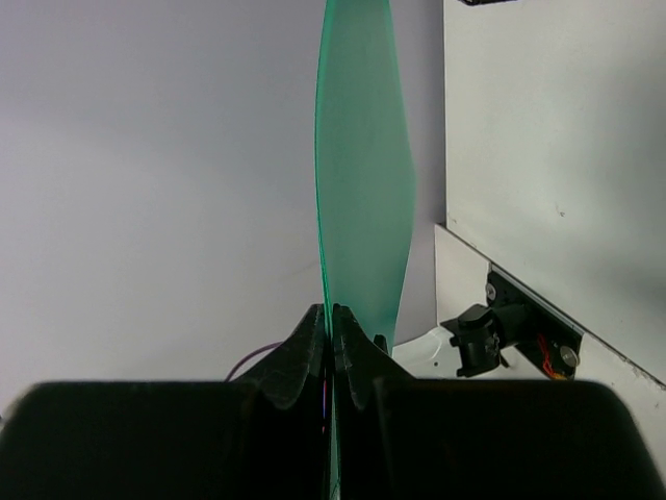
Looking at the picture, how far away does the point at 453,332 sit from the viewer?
0.581 m

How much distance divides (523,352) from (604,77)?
430 mm

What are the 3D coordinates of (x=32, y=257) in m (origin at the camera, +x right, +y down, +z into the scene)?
(-0.497, 0.016, 0.680)

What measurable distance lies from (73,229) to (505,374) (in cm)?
79.2

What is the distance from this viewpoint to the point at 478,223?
71.2cm

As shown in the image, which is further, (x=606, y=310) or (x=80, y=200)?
(x=80, y=200)

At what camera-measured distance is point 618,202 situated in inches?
17.18

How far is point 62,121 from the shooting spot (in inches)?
23.87

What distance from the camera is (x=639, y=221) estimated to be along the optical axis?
41.8 centimetres

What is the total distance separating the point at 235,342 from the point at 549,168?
656mm

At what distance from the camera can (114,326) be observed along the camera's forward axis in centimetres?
77.2

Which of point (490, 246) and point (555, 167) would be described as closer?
point (555, 167)

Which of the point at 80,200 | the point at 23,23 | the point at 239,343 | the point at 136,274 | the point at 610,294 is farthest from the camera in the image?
the point at 239,343

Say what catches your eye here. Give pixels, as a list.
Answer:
- thin green folder [359,177]

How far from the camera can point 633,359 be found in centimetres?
46.7

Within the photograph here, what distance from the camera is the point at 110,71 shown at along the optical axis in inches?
23.42

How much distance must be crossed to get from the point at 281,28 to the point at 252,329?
56.1cm

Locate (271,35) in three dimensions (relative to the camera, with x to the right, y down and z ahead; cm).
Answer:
(-9.0, -32.8, 63.0)
